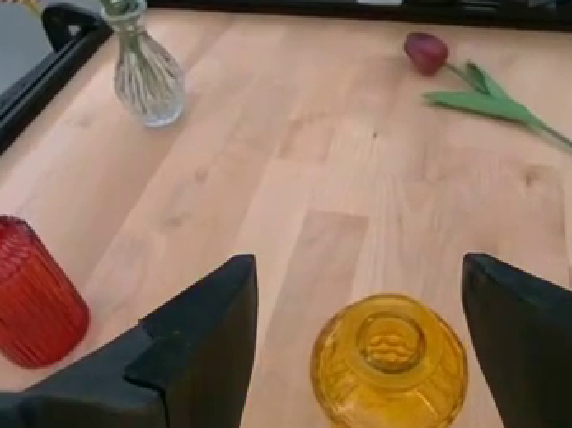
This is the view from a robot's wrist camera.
After flipping this image so left swaps with right, is the yellow vase on the left or right?
[A] right [B] left
B
Which side should I shove the yellow vase from, right or left, so it slides out of the frame across the more distant side edge?
[A] right [B] left
A
